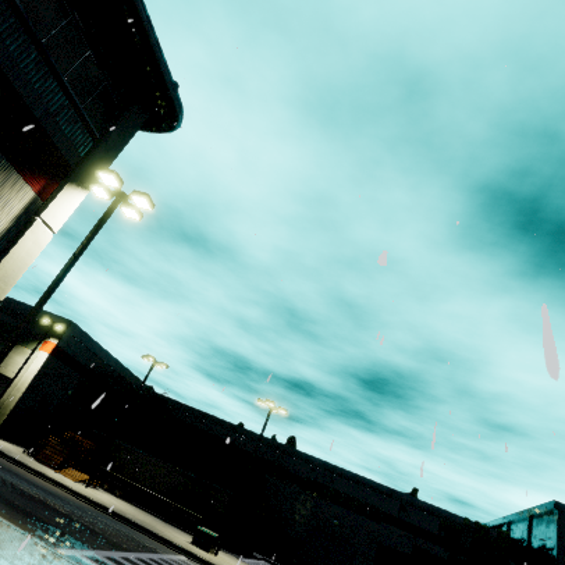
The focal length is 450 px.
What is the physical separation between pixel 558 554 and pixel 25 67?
60147 mm

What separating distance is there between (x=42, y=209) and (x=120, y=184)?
2.49 m

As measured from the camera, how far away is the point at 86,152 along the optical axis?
14302mm

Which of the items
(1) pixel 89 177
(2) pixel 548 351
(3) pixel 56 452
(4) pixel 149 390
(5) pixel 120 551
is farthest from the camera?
(4) pixel 149 390

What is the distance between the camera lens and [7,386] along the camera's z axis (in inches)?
1531

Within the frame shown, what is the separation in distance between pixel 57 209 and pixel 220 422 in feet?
162

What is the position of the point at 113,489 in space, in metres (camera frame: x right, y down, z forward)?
(-14.26, 16.85, 39.96)

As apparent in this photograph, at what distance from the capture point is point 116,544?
822 inches

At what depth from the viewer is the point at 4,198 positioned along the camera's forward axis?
39.8ft

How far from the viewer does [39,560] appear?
12327 mm

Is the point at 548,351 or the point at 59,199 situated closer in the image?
the point at 548,351

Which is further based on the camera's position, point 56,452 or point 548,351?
point 56,452

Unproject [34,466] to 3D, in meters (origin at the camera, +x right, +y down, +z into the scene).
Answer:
(-16.81, 12.06, 31.83)

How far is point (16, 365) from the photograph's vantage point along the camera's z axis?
4193 cm

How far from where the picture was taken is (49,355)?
41939mm

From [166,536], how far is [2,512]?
14.6 m

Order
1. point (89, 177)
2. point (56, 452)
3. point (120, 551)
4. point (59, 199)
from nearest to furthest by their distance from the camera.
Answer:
point (59, 199) < point (89, 177) < point (120, 551) < point (56, 452)

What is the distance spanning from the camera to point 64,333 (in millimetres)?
42882

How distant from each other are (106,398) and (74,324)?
1281 cm

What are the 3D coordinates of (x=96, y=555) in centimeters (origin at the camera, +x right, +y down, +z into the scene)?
(-661, 946, 1720)

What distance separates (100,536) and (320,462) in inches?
1486

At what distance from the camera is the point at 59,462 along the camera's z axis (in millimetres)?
35916
